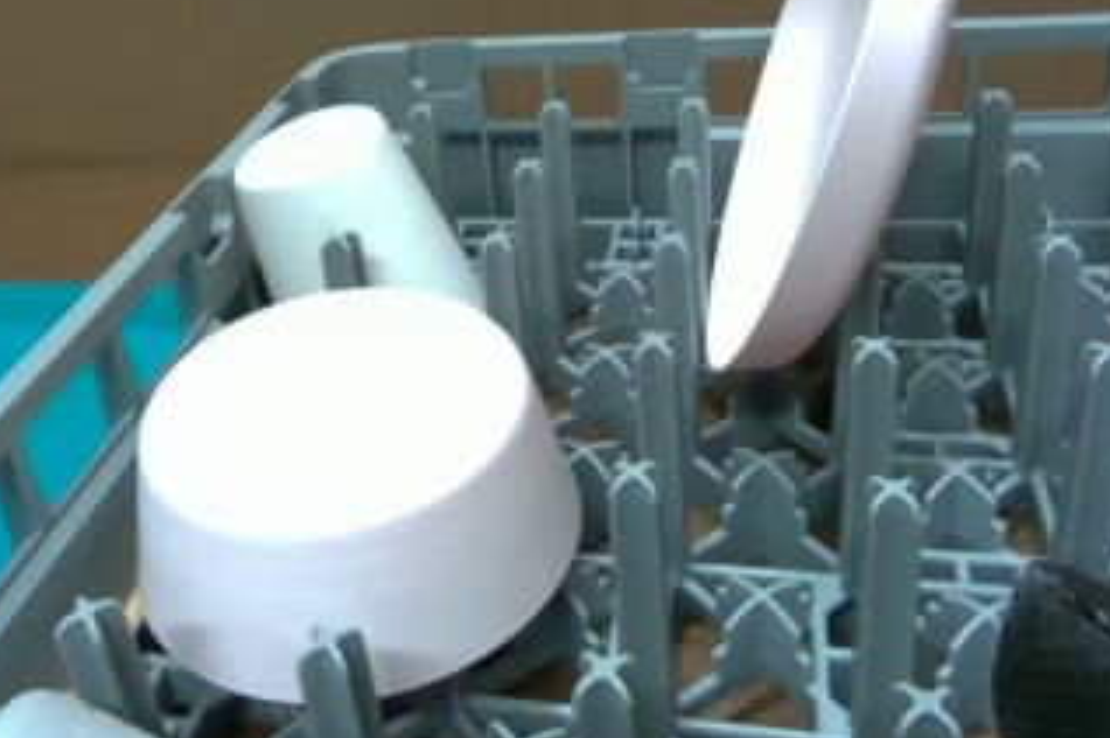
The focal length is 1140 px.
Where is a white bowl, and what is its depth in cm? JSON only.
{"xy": [845, 190], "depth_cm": 26.0}
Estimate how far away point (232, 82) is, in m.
0.665
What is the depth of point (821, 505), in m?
0.335
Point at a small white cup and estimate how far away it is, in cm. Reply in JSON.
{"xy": [323, 176], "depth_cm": 37.1}
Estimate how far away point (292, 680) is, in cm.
25.1
